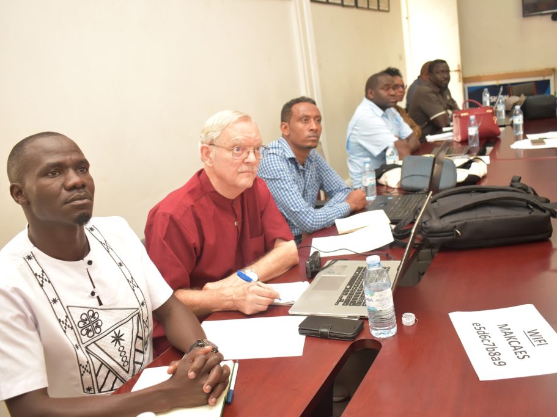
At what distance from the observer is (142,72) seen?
276cm

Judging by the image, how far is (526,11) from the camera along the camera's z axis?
7.53 metres

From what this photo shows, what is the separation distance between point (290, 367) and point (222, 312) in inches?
17.6

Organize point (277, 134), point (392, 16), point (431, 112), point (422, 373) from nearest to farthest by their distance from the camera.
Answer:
point (422, 373), point (277, 134), point (431, 112), point (392, 16)

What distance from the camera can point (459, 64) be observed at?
25.2 ft

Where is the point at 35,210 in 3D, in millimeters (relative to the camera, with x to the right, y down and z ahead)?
(-610, 5, 1304)

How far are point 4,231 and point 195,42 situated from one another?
1685 mm

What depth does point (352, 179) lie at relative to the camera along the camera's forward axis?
4278 millimetres

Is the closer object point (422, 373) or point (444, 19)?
point (422, 373)

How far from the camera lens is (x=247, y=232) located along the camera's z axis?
6.83 ft

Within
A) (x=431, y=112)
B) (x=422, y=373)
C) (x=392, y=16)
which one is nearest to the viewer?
(x=422, y=373)

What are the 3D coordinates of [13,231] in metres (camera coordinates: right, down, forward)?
(-1.08, 0.09, 2.12)

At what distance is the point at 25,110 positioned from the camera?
2155mm

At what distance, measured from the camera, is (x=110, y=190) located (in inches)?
100

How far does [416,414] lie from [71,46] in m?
2.14

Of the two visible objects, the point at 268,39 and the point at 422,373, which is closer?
the point at 422,373

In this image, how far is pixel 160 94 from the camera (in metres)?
2.88

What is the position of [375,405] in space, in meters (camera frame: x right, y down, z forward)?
(0.20, 0.41, 1.06)

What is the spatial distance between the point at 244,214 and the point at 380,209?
766mm

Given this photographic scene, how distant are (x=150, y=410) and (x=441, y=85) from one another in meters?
5.53

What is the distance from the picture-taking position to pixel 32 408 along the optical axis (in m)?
1.16

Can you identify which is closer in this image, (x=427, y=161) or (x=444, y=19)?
(x=427, y=161)

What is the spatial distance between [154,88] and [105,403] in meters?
2.05
